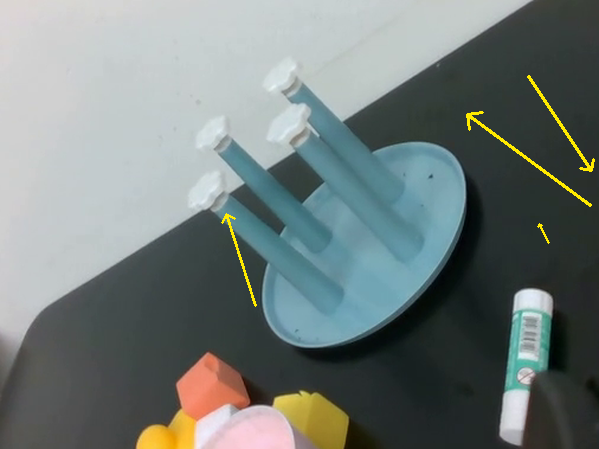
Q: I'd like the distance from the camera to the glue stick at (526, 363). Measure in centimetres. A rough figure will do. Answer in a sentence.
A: The glue stick at (526, 363) appears at a camera distance of 34 cm.
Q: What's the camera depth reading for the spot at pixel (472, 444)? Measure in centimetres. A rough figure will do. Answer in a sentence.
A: From the viewpoint of this photo, the spot at pixel (472, 444) is 35 cm away.
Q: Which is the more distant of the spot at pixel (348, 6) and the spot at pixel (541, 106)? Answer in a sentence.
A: Measured from the camera, the farther of the spot at pixel (348, 6) and the spot at pixel (541, 106) is the spot at pixel (348, 6).
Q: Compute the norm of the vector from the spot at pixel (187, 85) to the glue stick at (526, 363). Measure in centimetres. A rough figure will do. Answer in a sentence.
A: The distance from the spot at pixel (187, 85) to the glue stick at (526, 363) is 41 cm.
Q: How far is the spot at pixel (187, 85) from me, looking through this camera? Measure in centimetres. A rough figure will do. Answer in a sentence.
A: The z-distance from the camera to the spot at pixel (187, 85) is 64 cm.
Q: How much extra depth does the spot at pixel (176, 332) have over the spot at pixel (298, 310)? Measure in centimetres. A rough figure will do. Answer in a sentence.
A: The offset in depth of the spot at pixel (176, 332) relative to the spot at pixel (298, 310) is 11 cm.
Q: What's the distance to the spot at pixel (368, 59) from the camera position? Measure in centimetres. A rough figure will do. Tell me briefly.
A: The depth of the spot at pixel (368, 59) is 60 cm.
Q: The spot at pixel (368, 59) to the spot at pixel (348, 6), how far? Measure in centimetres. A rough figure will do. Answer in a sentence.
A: The distance separating the spot at pixel (368, 59) and the spot at pixel (348, 6) is roughly 5 cm.
